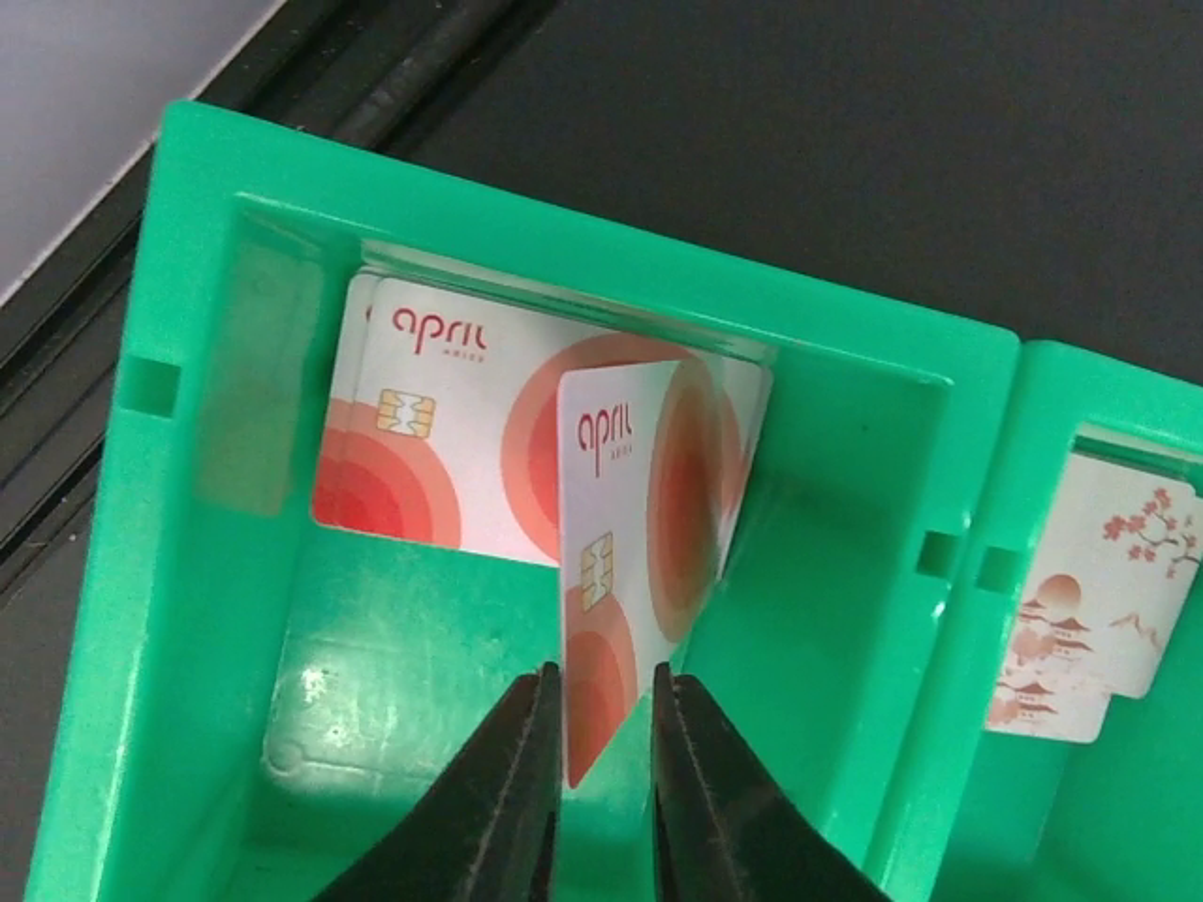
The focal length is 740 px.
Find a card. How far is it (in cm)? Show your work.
Location: (1117, 555)
Endpoints: (1077, 675), (1145, 472)
Size in the image = √((1145 − 1077)² + (675 − 472)²) = 214 px
True size ≈ 5.3 cm
Depth = focal length × true size / size in the image = 740 × 5.3 / 214 = 18.3 cm
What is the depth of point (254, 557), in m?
0.143
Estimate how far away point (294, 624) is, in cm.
17.9
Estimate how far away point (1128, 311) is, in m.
0.197
